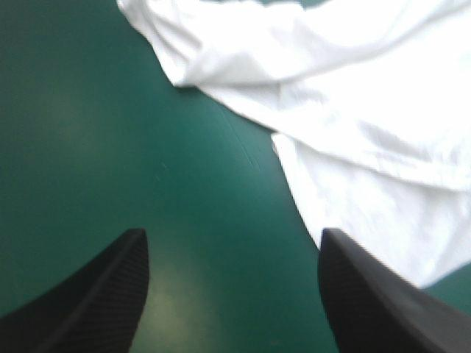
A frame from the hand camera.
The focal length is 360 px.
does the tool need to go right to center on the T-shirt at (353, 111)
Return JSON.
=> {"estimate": true}
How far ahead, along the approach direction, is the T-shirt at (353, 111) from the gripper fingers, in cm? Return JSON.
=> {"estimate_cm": 20.7}
